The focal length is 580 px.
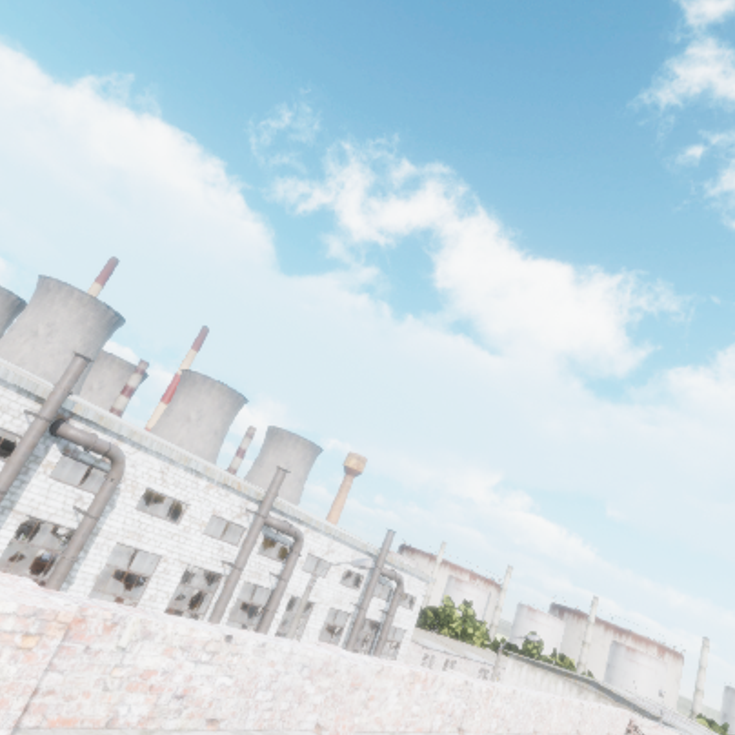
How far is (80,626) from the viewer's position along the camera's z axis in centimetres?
455

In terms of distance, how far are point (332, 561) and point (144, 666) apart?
1430 inches

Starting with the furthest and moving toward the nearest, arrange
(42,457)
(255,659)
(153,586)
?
1. (153,586)
2. (42,457)
3. (255,659)

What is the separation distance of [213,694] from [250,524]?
28.6 m

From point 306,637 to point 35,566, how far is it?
17738 mm

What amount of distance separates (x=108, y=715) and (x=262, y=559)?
102 ft

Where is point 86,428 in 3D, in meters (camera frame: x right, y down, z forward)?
(-11.71, 2.42, 24.84)

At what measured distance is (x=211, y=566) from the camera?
104ft

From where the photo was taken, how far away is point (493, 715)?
11.8 metres

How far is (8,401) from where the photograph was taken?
22212mm

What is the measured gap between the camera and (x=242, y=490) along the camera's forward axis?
1265 inches

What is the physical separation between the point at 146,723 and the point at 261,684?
4.43 ft

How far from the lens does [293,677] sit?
6.68 meters

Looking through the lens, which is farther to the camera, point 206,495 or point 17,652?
point 206,495

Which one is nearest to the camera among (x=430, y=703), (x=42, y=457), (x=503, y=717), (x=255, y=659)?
(x=255, y=659)

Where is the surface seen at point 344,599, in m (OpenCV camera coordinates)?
(-1.53, 15.67, 41.75)

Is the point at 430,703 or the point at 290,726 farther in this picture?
the point at 430,703

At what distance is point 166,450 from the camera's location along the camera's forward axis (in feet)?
91.5

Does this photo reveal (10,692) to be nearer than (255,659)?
Yes

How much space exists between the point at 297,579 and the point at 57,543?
41.0 metres

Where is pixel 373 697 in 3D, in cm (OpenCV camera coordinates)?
(9, 428, 811)

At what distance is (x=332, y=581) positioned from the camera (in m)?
40.3

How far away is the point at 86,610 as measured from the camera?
456 centimetres
